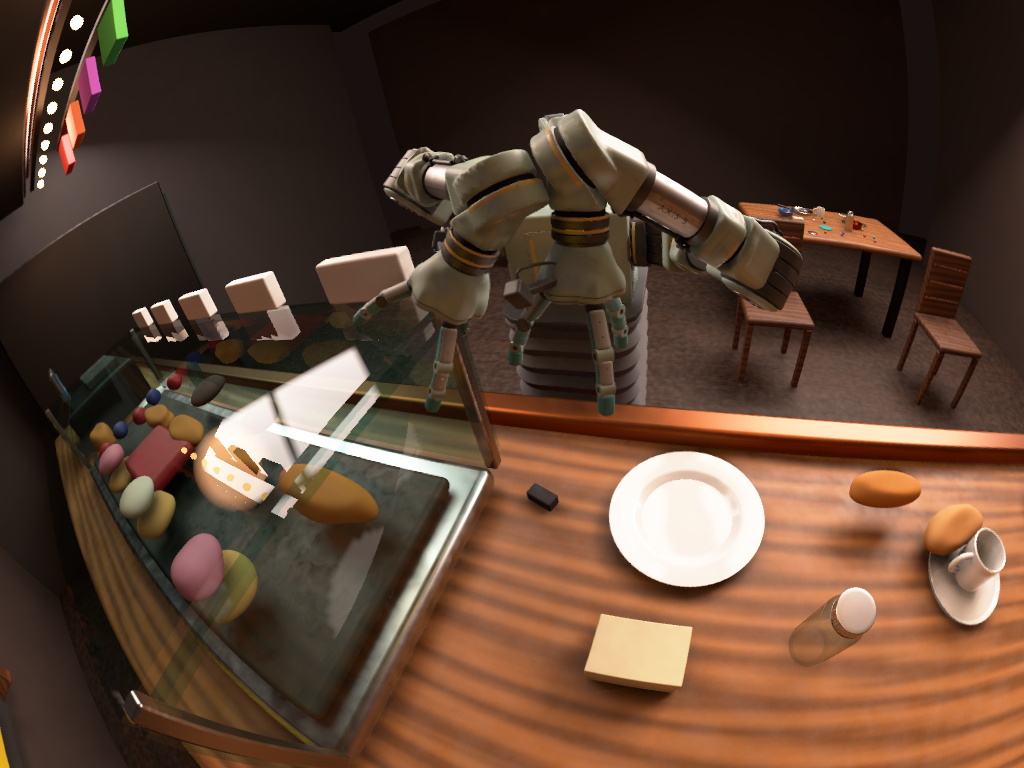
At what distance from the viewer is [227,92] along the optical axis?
2753mm

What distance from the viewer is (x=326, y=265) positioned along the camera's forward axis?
0.530 meters

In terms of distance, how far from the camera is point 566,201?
1.112 feet

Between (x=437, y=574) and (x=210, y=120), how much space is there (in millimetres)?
4919

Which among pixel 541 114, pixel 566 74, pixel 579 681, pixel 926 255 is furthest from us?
pixel 541 114

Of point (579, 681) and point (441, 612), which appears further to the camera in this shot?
point (441, 612)

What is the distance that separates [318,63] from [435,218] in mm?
5788

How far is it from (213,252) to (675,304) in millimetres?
4595

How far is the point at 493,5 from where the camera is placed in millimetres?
3929

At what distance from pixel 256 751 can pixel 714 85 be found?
642.0 centimetres

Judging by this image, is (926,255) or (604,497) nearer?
(604,497)

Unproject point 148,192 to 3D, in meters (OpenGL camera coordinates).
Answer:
(-2.944, 1.551, -1.969)

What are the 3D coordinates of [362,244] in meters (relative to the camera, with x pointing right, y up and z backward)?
(-2.210, 2.062, -5.330)

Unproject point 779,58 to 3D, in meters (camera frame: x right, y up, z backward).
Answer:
(3.573, 4.348, -3.133)

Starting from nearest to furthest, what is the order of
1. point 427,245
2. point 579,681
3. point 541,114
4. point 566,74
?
point 579,681, point 566,74, point 541,114, point 427,245

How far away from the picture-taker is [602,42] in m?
3.941

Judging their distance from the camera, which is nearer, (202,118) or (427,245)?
(202,118)

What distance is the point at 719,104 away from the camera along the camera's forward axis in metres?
3.956

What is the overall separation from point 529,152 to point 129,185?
5.362 metres

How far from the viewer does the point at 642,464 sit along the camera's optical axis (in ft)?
2.166

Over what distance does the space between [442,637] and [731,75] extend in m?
6.288

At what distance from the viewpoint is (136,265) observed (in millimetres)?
2029

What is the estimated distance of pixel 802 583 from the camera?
16.76 inches
